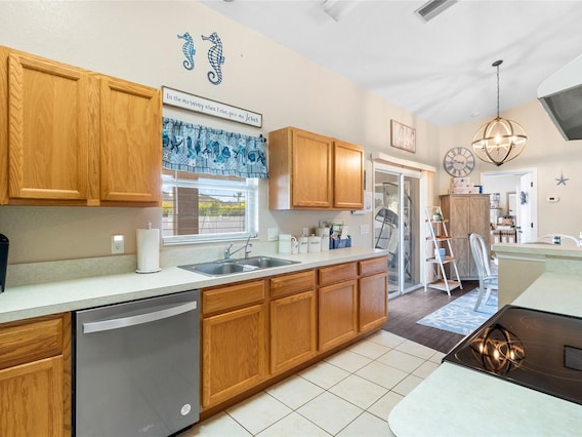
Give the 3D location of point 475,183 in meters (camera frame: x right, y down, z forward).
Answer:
(3.75, -0.72, 6.15)

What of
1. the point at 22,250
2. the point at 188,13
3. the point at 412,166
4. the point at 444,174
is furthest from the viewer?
the point at 444,174

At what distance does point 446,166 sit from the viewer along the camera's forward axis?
6188mm

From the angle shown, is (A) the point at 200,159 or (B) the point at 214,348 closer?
(B) the point at 214,348

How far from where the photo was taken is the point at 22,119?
1591 millimetres

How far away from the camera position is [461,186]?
19.0 ft

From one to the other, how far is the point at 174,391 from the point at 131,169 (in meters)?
1.40

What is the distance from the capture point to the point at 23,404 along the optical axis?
1.36 meters

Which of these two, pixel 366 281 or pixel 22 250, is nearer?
pixel 22 250

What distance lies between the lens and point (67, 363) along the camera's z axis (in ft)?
4.86

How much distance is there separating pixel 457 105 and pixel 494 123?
105cm

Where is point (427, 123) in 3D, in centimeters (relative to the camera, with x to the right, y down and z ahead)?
(266, -184, 589)

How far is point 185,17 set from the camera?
8.24 feet

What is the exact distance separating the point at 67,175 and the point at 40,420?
4.02 ft

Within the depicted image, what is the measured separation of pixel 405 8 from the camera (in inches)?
113

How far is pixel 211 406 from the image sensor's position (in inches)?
78.8

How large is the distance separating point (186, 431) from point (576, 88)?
266cm

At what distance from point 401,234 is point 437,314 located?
146 centimetres

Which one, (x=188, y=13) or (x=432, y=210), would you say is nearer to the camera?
(x=188, y=13)

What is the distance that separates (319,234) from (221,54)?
208cm

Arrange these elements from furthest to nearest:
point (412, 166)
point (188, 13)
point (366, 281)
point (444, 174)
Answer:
1. point (444, 174)
2. point (412, 166)
3. point (366, 281)
4. point (188, 13)

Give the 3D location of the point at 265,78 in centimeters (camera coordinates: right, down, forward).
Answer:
(-26, -143, 310)

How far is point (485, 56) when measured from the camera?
3.94m
